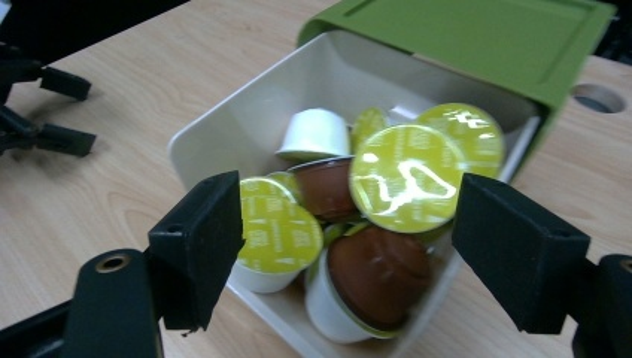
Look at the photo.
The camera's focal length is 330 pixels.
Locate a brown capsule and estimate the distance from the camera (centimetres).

(x=376, y=272), 14.0 centimetres

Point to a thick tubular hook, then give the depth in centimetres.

I can't answer that: there isn't a thick tubular hook in the photo.

